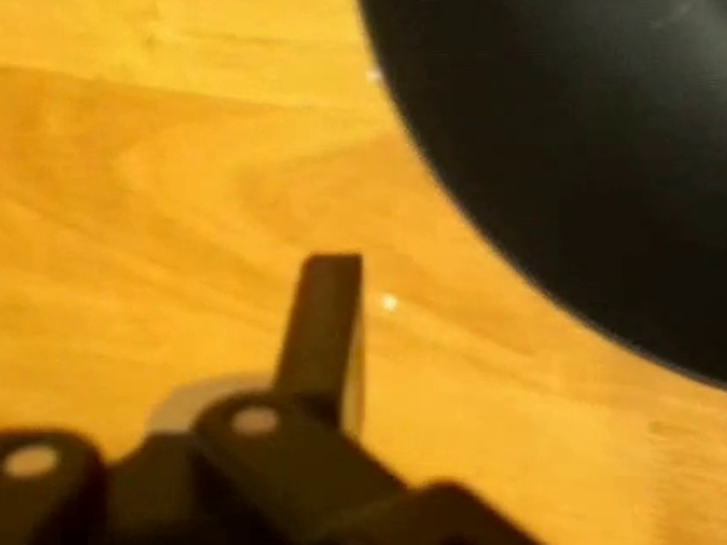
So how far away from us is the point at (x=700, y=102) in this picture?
~27.1cm.

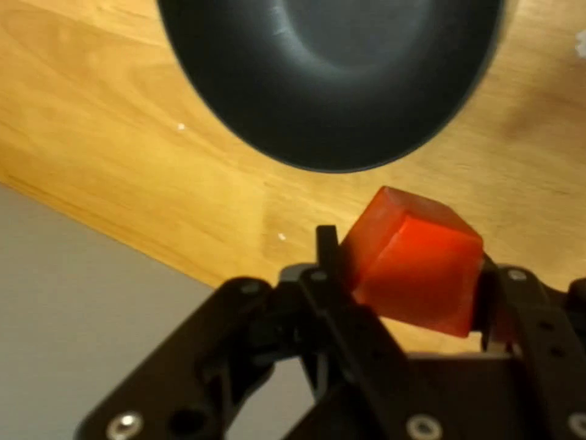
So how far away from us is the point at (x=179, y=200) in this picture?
~41.2cm.

